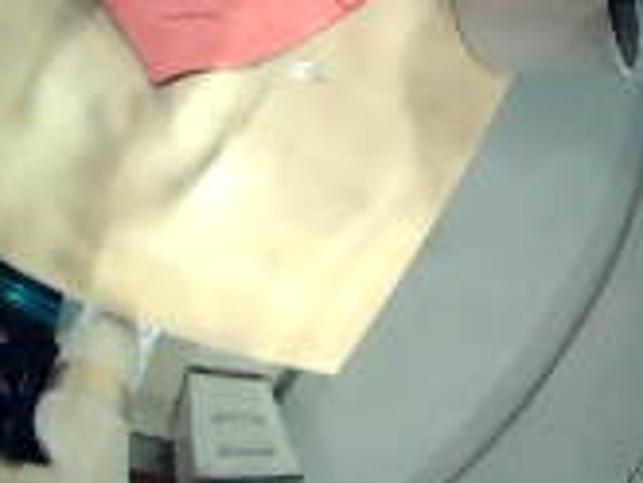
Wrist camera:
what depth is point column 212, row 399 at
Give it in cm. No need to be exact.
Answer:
Estimated at 106 centimeters.
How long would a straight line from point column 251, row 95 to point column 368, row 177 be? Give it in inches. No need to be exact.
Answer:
roughly 7 inches
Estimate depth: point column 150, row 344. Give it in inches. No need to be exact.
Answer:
The camera is 14 inches from point column 150, row 344.
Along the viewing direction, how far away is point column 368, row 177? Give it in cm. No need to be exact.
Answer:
Point column 368, row 177 sits about 36 centimeters away.
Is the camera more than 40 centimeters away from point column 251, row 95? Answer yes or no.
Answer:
no
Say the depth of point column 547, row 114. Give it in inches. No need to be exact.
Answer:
Estimated at 28 inches.
